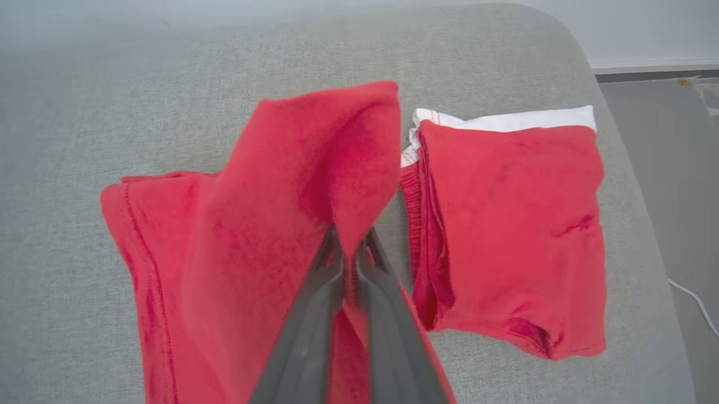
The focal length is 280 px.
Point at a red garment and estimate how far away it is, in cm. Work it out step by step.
Position in the image: (500, 188)
Edge pixels: (500, 132), (505, 340)
Span in pixels = √((505 − 500)² + (340 − 132)²) = 208 px
Actual span ≈ 14.5 cm
Distance from the camera = focal length × actual span ÷ span in pixels = 280 × 14.5 ÷ 208 = 19.5 cm
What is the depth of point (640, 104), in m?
0.59
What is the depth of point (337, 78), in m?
0.24
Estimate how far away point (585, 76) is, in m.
0.26
